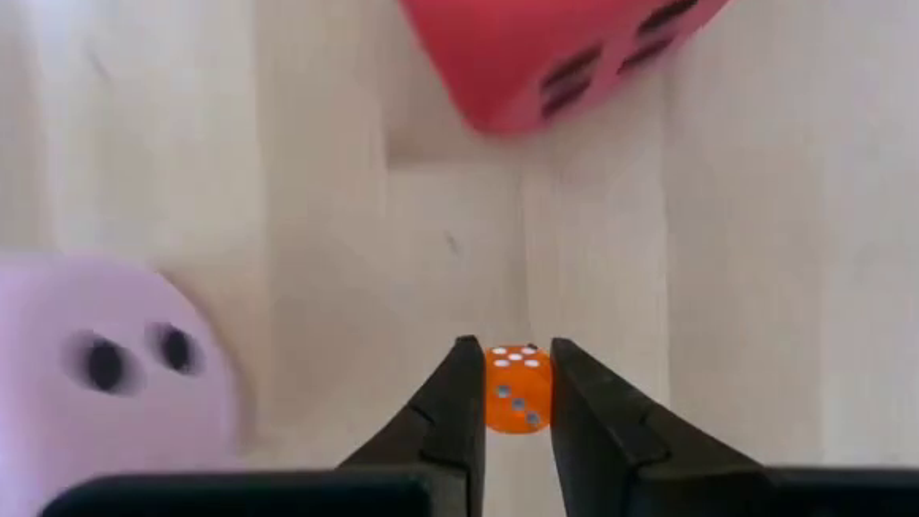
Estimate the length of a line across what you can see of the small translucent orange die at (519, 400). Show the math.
Actual span ≈ 1.6 cm
Endpoints: (519, 346), (519, 433)
Apparent span = 433 - 346 = 87 px
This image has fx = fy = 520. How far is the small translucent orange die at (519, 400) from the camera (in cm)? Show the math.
Distance from the camera = focal length · actual span / apparent span = 520 · 1.6 / 87 = 9.6 cm
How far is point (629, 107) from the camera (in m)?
0.172
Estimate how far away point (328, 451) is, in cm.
19.2
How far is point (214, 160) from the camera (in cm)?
19.3
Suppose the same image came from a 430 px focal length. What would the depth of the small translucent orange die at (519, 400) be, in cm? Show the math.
Distance from the camera = focal length · actual span / apparent span = 430 · 1.6 / 87 = 7.9 cm
